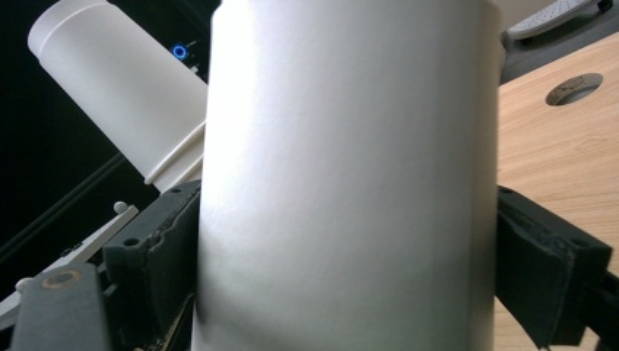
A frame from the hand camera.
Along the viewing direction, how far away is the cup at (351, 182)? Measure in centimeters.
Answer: 5.9
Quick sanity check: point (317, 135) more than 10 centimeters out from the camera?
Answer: no
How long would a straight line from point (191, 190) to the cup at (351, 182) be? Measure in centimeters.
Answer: 5.1
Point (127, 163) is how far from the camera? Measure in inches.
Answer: 49.9
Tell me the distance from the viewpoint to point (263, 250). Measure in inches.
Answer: 2.5
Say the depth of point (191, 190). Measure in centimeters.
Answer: 8.9
